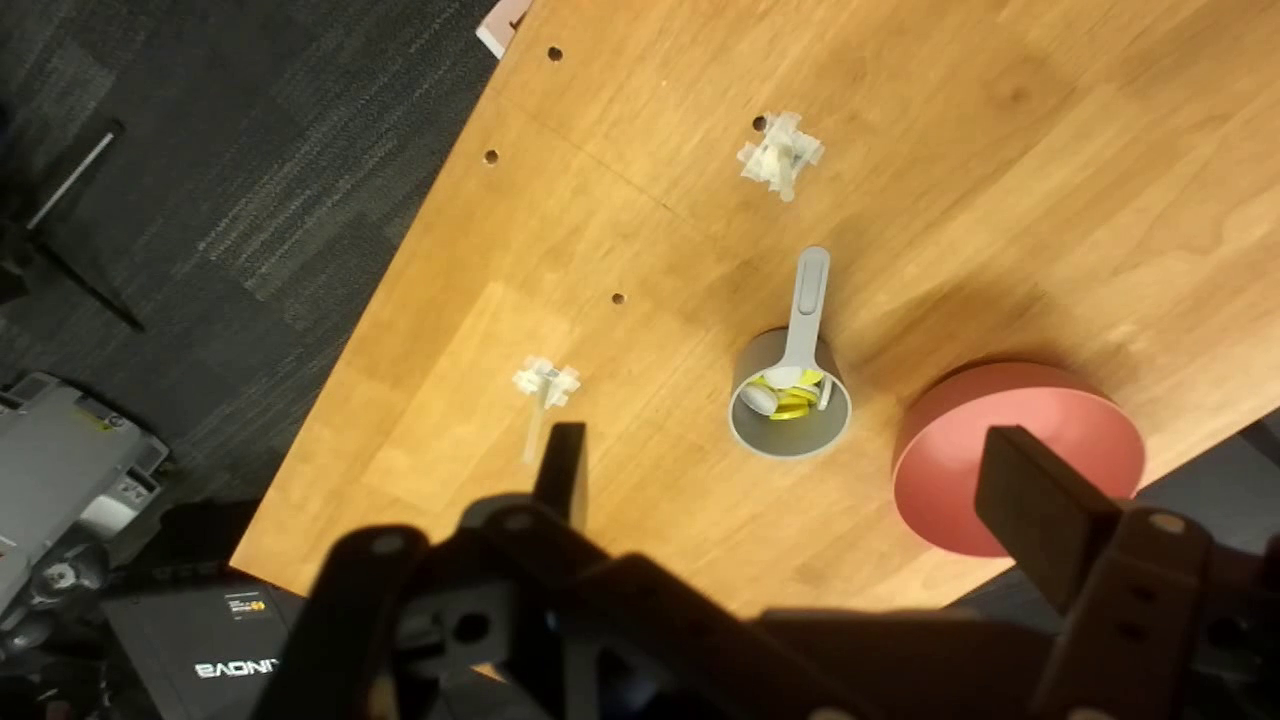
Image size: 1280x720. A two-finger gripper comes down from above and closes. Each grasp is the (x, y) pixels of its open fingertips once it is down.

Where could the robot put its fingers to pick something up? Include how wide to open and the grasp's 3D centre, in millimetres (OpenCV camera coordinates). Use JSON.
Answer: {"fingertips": [[723, 364], [845, 348]], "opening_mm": 90, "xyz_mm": [104, -5, 547]}

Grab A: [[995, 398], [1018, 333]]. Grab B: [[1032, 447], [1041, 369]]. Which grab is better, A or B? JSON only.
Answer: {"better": "A", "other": "finger_hits_object"}

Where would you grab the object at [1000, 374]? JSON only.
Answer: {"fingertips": [[1023, 442], [1057, 344]]}

